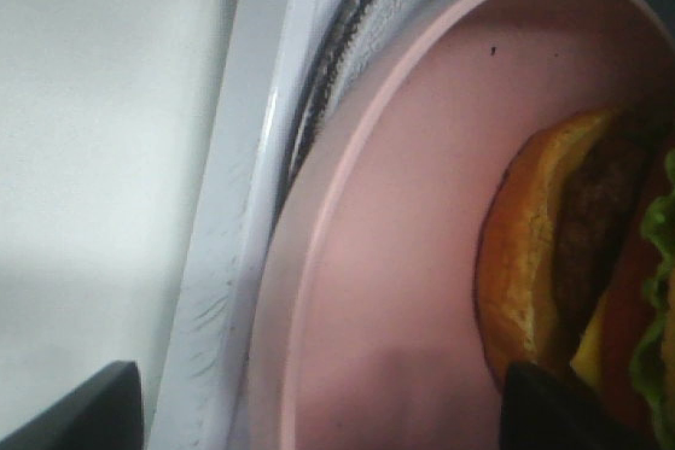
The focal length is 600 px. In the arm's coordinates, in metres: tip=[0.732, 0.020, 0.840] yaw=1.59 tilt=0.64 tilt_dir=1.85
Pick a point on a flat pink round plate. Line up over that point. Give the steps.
Flat pink round plate: at (385, 320)
Going straight down, the gripper lands at: (236, 347)
Offset right in the image ≈ 0.046 m
Offset up in the image ≈ -0.001 m
Image right, in the arm's axes = (cos(yaw), sin(yaw)) = (cos(1.59), sin(1.59)) = (-0.019, 1.000)
Image up, in the arm's axes = (-sin(yaw), cos(yaw)) = (-1.000, -0.019)
Move = offset right × image right + offset up × image up = 0.046 × (-0.019, 1.000) + (-0.001) × (-1.000, -0.019) = (0.000, 0.046) m
Goal = tip + move = (0.732, 0.020) + (0.000, 0.046) = (0.732, 0.066) m
Length of the move = √(0.000² + 0.046²) = 0.046 m
Already lined up (within 0.02 m)? 0.046 ≥ 0.02, so no
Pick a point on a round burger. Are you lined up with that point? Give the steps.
Round burger: at (579, 247)
Going straight down, the gripper lands at: (236, 347)
Offset right in the image ≈ 0.083 m
Offset up in the image ≈ 0.021 m
Image right, in the arm's axes = (cos(yaw), sin(yaw)) = (cos(1.59), sin(1.59)) = (-0.019, 1.000)
Image up, in the arm's axes = (-sin(yaw), cos(yaw)) = (-1.000, -0.019)
Move = offset right × image right + offset up × image up = 0.083 × (-0.019, 1.000) + 0.021 × (-1.000, -0.019) = (-0.023, 0.083) m
Goal = tip + move = (0.732, 0.020) + (-0.023, 0.083) = (0.709, 0.103) m
Length of the move = √((-0.023)² + 0.083²) = 0.086 m
Lined up (within 0.02 m)? 0.086 ≥ 0.02, so no
